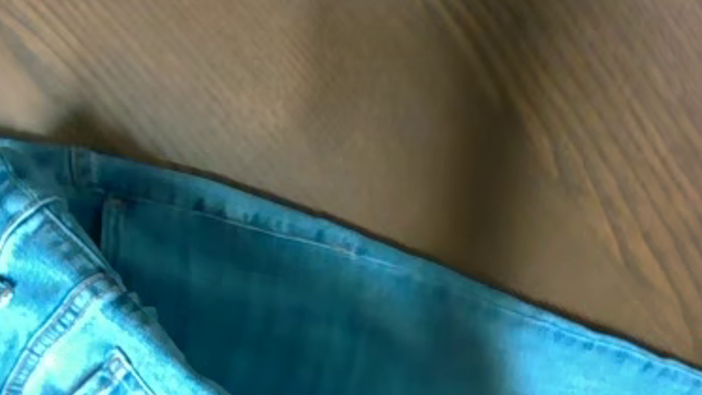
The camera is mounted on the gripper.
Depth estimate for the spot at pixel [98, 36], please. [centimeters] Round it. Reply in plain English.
The spot at pixel [98, 36] is at a depth of 34 centimeters.
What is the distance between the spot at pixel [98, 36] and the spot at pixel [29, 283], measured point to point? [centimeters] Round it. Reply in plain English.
Measured point to point, the spot at pixel [98, 36] and the spot at pixel [29, 283] are 15 centimeters apart.
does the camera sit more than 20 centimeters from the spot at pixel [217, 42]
yep
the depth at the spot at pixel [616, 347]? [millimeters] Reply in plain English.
The z-distance from the camera to the spot at pixel [616, 347] is 430 millimeters.
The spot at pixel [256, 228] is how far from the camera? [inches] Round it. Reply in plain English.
The z-distance from the camera to the spot at pixel [256, 228] is 14 inches.
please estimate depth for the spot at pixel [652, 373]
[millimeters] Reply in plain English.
The spot at pixel [652, 373] has a depth from the camera of 439 millimeters.
